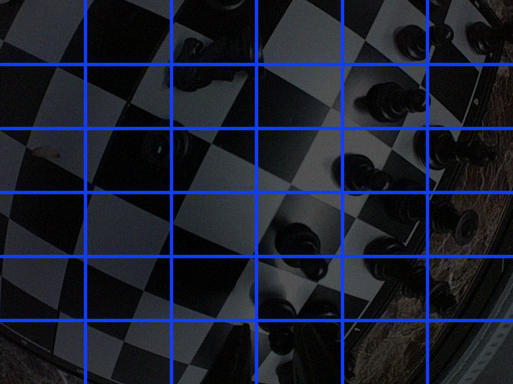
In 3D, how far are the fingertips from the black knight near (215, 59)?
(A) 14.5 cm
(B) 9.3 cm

B

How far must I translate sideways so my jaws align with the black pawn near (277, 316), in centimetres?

Right 0.2 cm

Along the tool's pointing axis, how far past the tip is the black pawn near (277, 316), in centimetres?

1.1 cm

